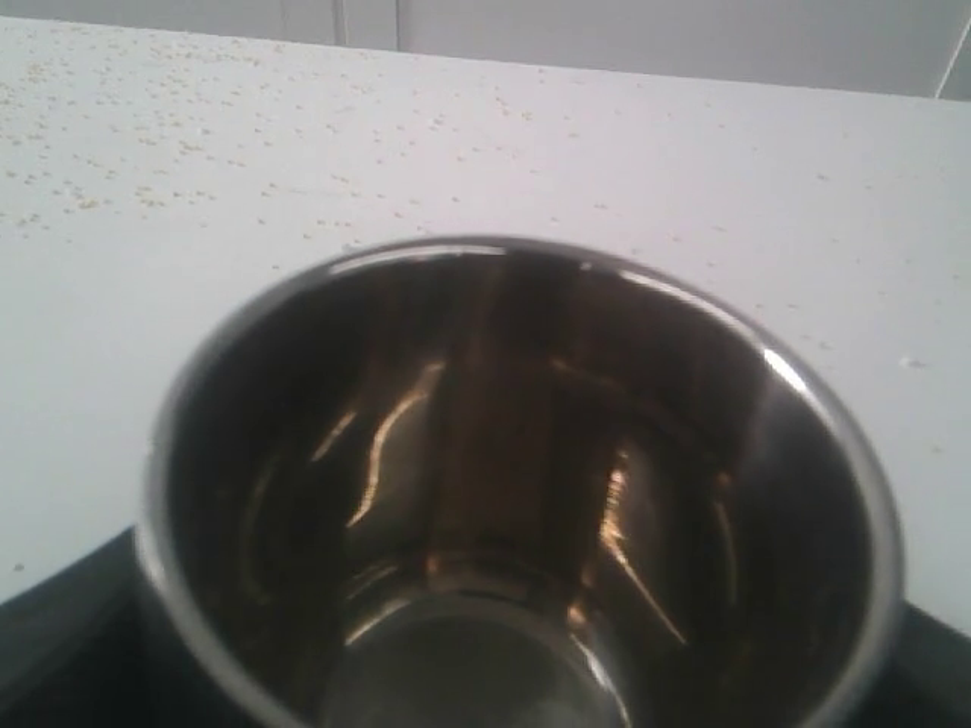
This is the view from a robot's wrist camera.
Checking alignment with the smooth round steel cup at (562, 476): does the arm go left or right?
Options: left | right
right
